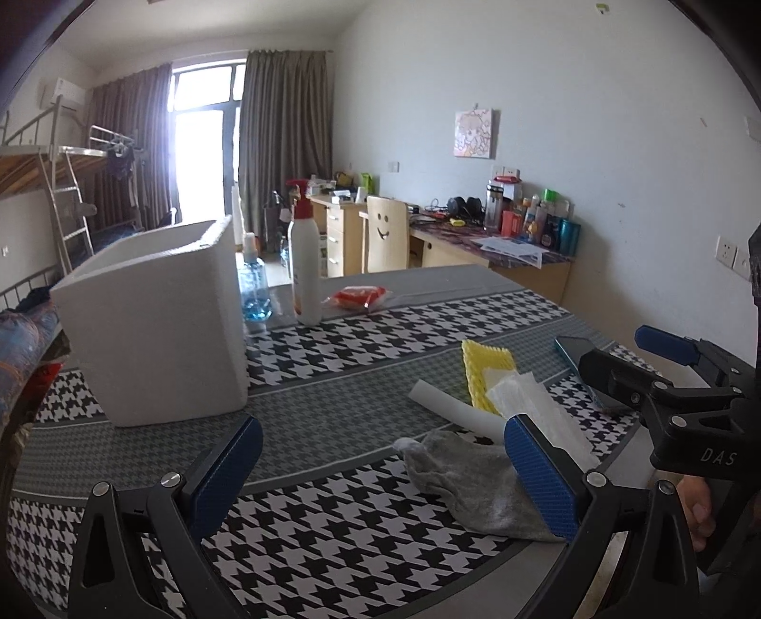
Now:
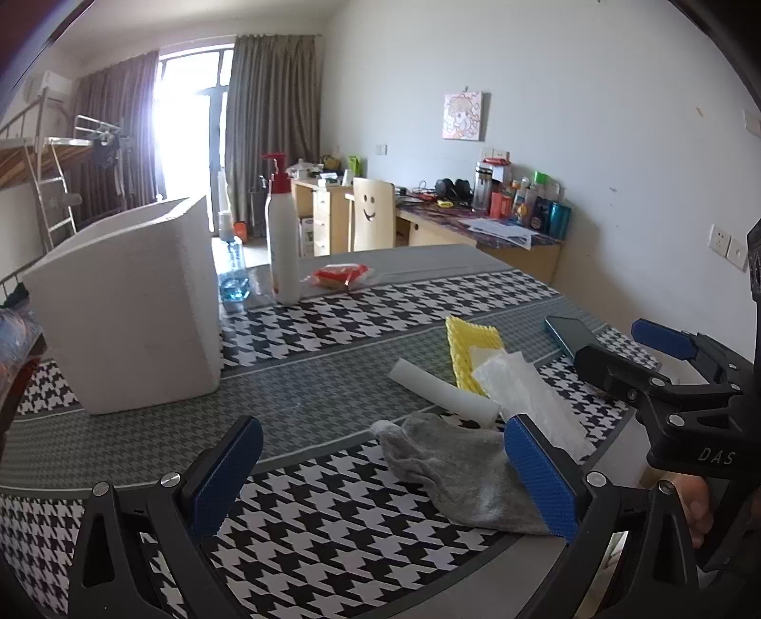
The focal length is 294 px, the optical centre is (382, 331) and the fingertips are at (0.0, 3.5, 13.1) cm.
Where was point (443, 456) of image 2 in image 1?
[460, 470]
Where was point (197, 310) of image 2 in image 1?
[228, 333]
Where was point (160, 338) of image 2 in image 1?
[192, 358]
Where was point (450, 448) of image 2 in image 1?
[466, 462]
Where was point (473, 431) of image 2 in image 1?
[487, 447]
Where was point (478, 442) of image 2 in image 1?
[491, 456]
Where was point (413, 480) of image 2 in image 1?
[432, 492]
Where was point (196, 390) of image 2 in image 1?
[224, 407]
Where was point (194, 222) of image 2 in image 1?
[225, 248]
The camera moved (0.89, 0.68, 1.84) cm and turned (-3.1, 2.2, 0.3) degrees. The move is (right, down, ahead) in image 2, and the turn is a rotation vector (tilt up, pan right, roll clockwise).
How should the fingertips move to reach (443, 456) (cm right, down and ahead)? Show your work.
In image 1: (460, 470)
Lens distortion: too large to triangulate
Depth ≈ 19.4 cm
Right of the camera ≈ 4.4 cm
Down from the camera ≈ 8.9 cm
From the fingertips = (right, down, depth) − fingertips = (4.4, 8.9, 19.4) − (0.0, 3.5, 13.1) = (4.4, 5.4, 6.3) cm
Is that point where the fingertips would close? no
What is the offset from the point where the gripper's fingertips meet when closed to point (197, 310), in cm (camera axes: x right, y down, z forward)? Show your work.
In image 1: (228, 333)
Lens distortion: too large to triangulate
Depth ≈ 19.1 cm
Right of the camera ≈ -14.1 cm
Down from the camera ≈ -1.6 cm
From the fingertips = (right, down, depth) − fingertips = (-14.1, -1.6, 19.1) − (0.0, 3.5, 13.1) = (-14.1, -5.1, 6.0) cm
Is that point where the fingertips would close? no
